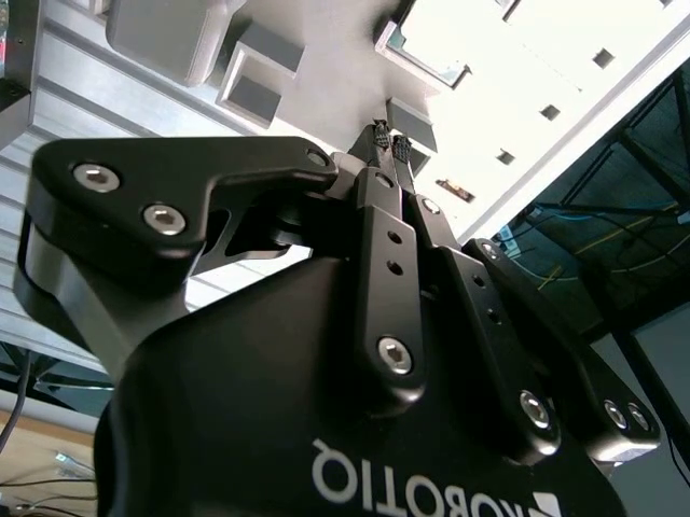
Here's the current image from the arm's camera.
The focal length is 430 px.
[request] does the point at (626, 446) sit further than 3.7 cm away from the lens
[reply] Yes
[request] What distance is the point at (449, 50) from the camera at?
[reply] About 24.0 cm
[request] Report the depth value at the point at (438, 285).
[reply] About 10.7 cm
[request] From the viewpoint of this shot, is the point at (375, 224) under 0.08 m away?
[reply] No
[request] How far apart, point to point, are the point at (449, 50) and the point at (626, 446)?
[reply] About 21.8 cm
